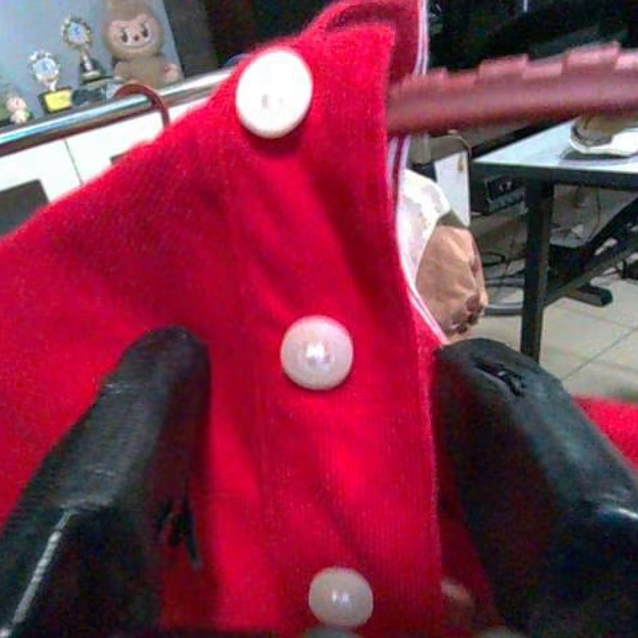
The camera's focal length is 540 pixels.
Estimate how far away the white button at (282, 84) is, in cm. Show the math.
Actual size ≈ 1.2 cm
Opposite edges: (243, 124), (305, 62)
Apparent size = √((305 − 243)² + (124 − 62)²) = 88 px
Depth = focal length × actual size ÷ apparent size = 540 × 1.2 ÷ 88 = 7.4 cm
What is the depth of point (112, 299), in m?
0.100
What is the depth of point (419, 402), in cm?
8.0
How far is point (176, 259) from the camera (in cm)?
9.4
